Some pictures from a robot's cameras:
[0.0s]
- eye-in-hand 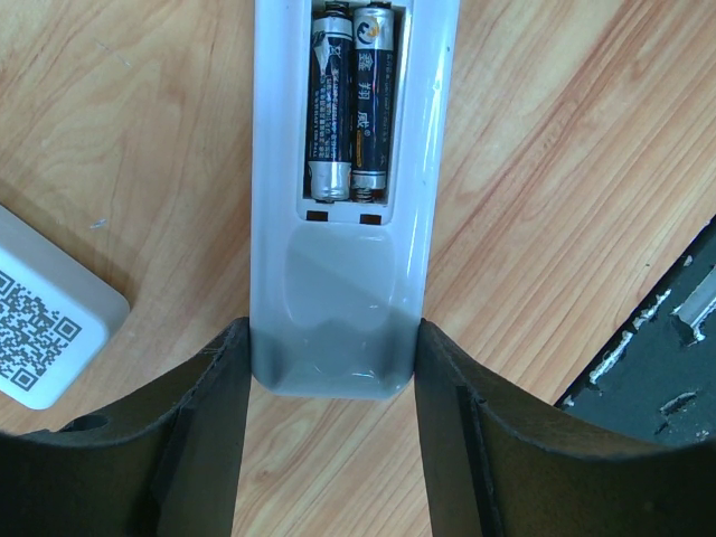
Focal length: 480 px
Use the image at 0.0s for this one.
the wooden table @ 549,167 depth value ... 15 centimeters
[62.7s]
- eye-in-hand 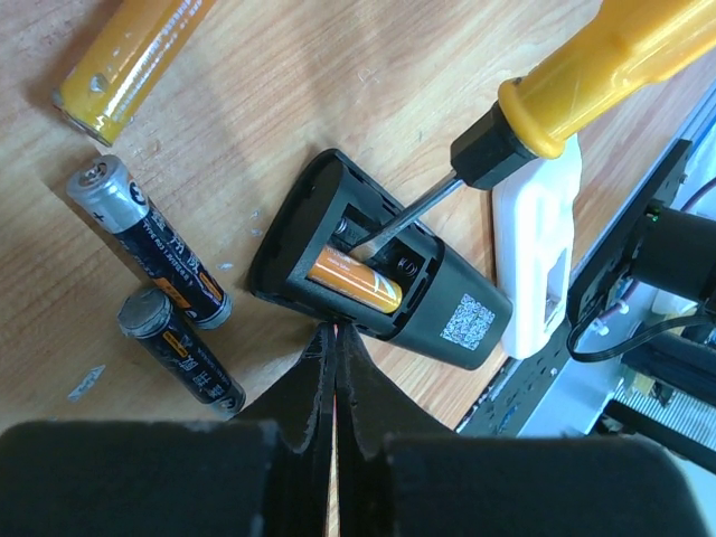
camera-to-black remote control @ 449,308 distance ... 17 centimeters
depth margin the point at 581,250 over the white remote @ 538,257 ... 12 centimeters
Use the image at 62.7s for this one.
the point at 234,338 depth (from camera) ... 12 centimeters
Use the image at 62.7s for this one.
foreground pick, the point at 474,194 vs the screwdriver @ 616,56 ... the screwdriver @ 616,56
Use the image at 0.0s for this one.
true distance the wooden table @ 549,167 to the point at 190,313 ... 12 centimeters
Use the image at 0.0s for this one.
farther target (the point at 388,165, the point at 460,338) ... the point at 460,338
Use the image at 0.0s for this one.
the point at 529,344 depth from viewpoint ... 17 centimeters
